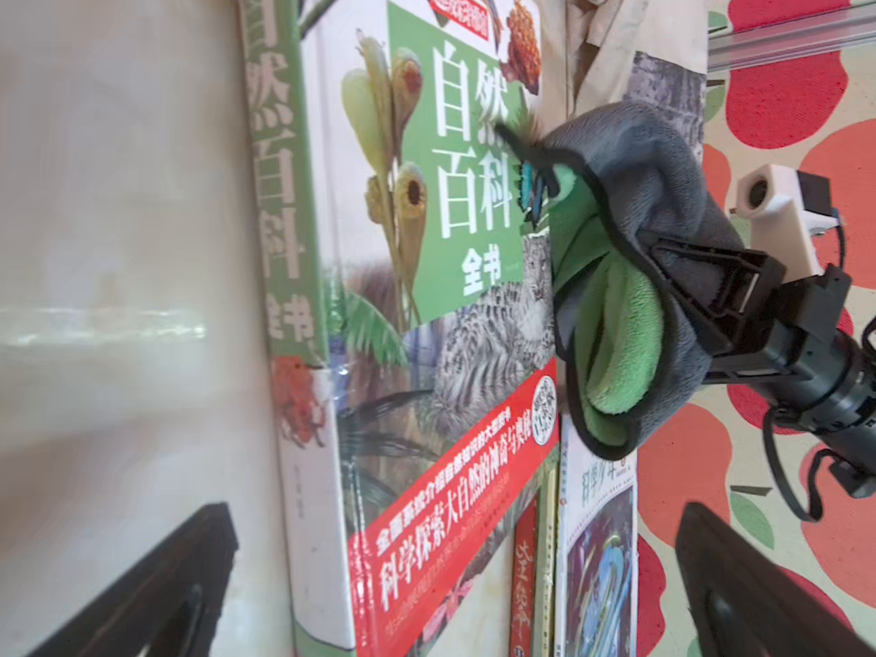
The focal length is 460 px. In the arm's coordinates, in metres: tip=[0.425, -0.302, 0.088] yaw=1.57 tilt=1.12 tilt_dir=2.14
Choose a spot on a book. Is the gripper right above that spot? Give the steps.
Book: at (388, 30)
Spot straight below the gripper: (235, 456)
Offset right in the image ≈ 0.033 m
Offset up in the image ≈ 0.124 m
Image right, in the arm's axes = (cos(yaw), sin(yaw)) = (cos(1.57), sin(1.57)) = (0.001, 1.000)
Image up, in the arm's axes = (-sin(yaw), cos(yaw)) = (-1.000, 0.001)
Move = offset right × image right + offset up × image up = 0.033 × (0.001, 1.000) + 0.124 × (-1.000, 0.001) = (-0.124, 0.033) m
Target = tip + move = (0.425, -0.302) + (-0.124, 0.033) = (0.301, -0.269) m
Distance to move = √((-0.124)² + 0.033²) = 0.128 m
Lined up (within 0.02 m)? 0.128 ≥ 0.02, so no
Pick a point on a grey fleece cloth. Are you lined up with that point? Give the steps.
Grey fleece cloth: at (628, 155)
Spot straight below the gripper: (235, 456)
Offset right in the image ≈ 0.177 m
Offset up in the image ≈ 0.111 m
Image right, in the arm's axes = (cos(yaw), sin(yaw)) = (cos(1.57), sin(1.57)) = (0.001, 1.000)
Image up, in the arm's axes = (-sin(yaw), cos(yaw)) = (-1.000, 0.001)
Move = offset right × image right + offset up × image up = 0.177 × (0.001, 1.000) + 0.111 × (-1.000, 0.001) = (-0.111, 0.177) m
Target = tip + move = (0.425, -0.302) + (-0.111, 0.177) = (0.314, -0.125) m
Distance to move = √((-0.111)² + 0.177²) = 0.209 m
Lined up (within 0.02 m)? 0.209 ≥ 0.02, so no
